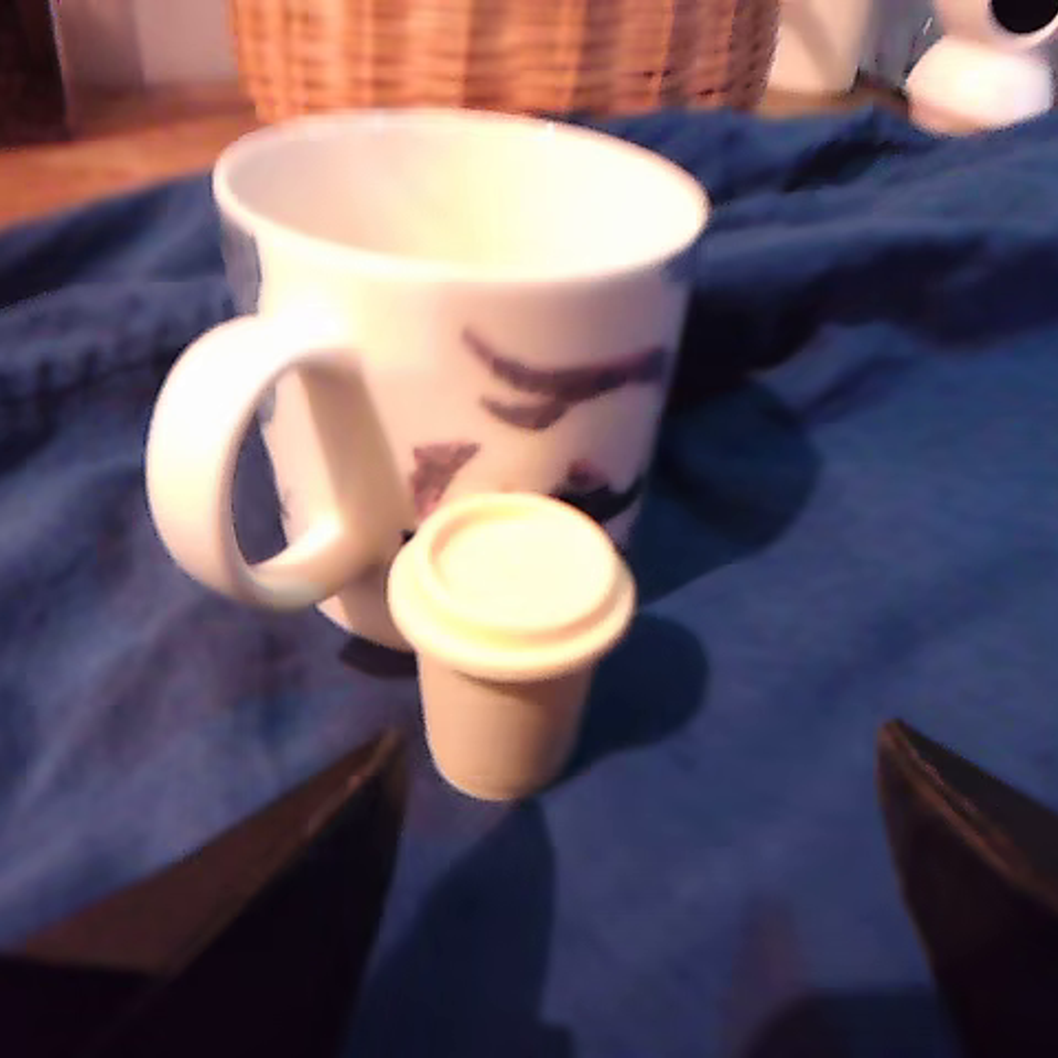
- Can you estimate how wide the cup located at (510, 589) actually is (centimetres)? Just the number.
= 3.2
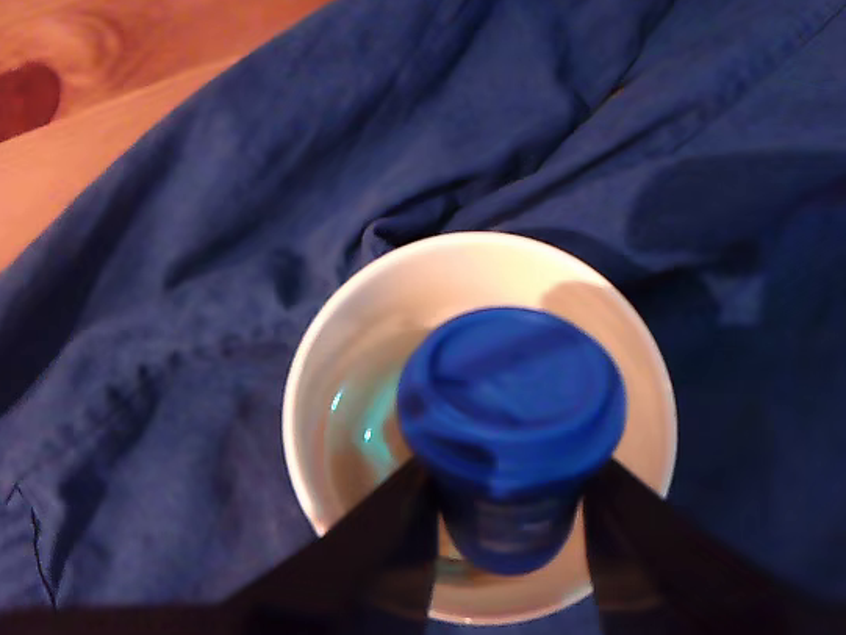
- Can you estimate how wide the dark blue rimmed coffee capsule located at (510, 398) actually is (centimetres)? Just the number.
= 3.0
